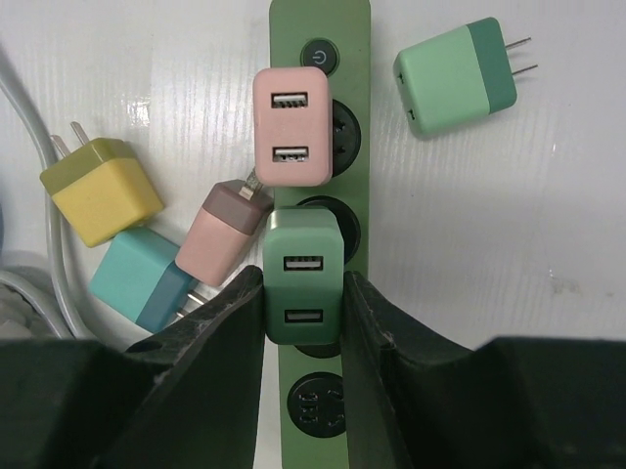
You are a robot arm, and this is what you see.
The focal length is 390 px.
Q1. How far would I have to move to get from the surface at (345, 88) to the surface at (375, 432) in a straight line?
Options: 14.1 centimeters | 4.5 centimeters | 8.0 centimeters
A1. 14.1 centimeters

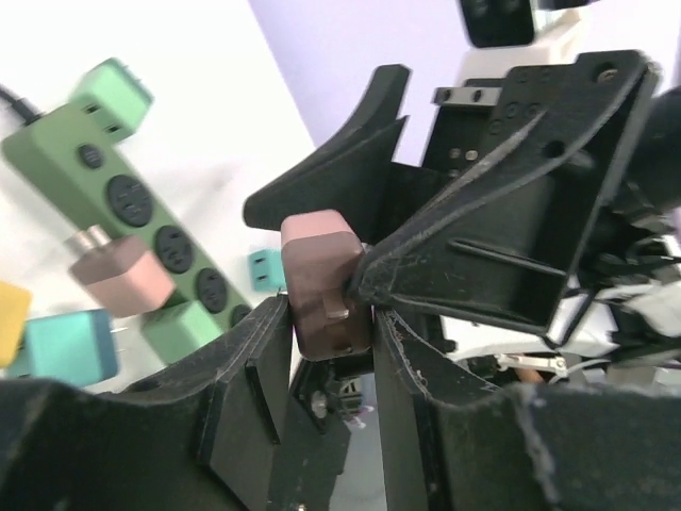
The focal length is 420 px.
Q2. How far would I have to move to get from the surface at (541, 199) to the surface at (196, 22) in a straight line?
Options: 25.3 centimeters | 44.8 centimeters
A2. 44.8 centimeters

